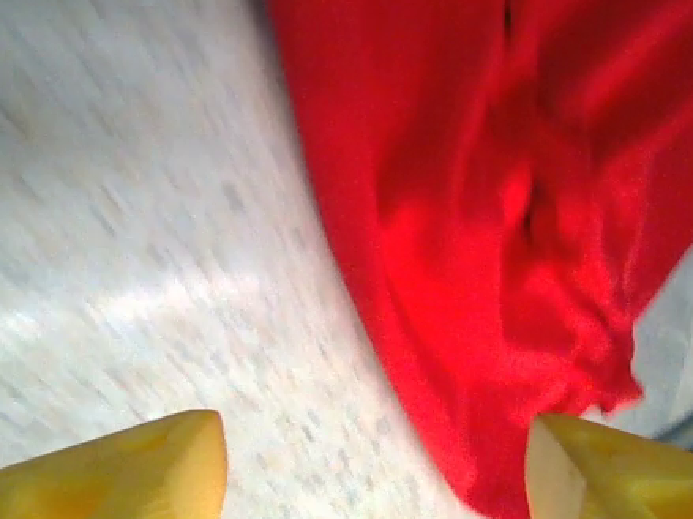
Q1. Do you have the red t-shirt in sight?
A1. yep

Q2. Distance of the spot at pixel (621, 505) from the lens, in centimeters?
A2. ~6.5 cm

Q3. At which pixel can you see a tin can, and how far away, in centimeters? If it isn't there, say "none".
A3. none

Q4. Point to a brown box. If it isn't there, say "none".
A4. none

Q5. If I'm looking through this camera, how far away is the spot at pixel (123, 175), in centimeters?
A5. ~13.4 cm

